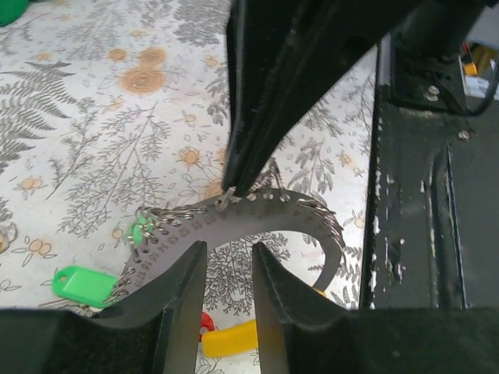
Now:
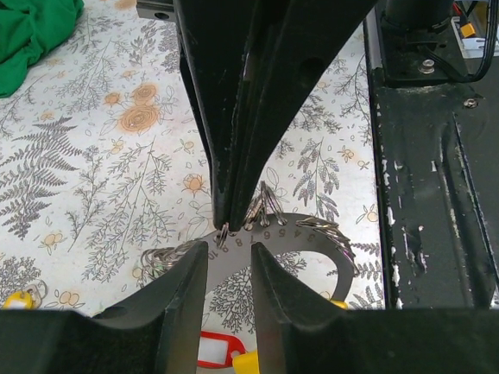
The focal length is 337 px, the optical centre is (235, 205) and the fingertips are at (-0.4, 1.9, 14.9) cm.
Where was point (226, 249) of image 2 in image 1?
[224, 216]
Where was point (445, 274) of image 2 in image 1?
[418, 287]
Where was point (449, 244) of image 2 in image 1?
[425, 261]
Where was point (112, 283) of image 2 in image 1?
[89, 240]
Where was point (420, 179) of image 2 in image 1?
[408, 196]
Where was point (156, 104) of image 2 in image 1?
[163, 71]
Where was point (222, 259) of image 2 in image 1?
[218, 226]
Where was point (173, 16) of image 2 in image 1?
out of view
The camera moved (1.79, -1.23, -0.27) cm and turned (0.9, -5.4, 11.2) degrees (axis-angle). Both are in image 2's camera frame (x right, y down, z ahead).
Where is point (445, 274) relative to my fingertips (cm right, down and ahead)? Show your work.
In image 1: (418, 287)
Lens distortion: small
With the camera's turn undone = (418, 287) rotated by (-0.9, 5.4, -11.2) degrees = (476, 255)
Shift in x = 476 − 445 = 31 px
Pixels from centre = 476 − 235 = 241 px
Depth = (focal length × move right − pixels from centre × move ahead) / shift = (337 × 1.79 − 241 × (-0.27)) / 31 = (603.23 − (-65.07)) / 31 = 668.3 / 31 = 21.6 cm
Right of the camera ≈ 13.7 cm
Down from the camera ≈ 4.4 cm
From the fingertips = (right, down, depth) − fingertips = (13.7, 4.4, 21.6) − (-0.4, 1.9, 14.9) = (14.1, 2.5, 6.7) cm
Between the fingers? no
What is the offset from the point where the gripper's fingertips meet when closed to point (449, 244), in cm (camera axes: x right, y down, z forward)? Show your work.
In image 1: (425, 261)
Lens distortion: small
With the camera's turn undone = (425, 261) rotated by (-0.9, 5.4, -11.2) degrees = (478, 226)
Shift in x = 478 − 449 = 29 px
Pixels from centre = 478 − 235 = 243 px
Depth = (focal length × move right − pixels from centre × move ahead) / shift = (337 × 1.79 − 243 × (-0.27)) / 29 = (603.23 − (-65.61)) / 29 = 668.84 / 29 = 23.1 cm
Right of the camera = (x − centre x) × depth / focal length = (449 − 235) × 23.1 / 337 = 14.7 cm
Down from the camera = (y − centre y) × depth / focal length = (244 − 205) × 23.1 / 337 = 2.7 cm
From the fingertips = (right, down, depth) − fingertips = (14.7, 2.7, 23.1) − (-0.4, 1.9, 14.9) = (15.1, 0.8, 8.2) cm
Between the fingers? no
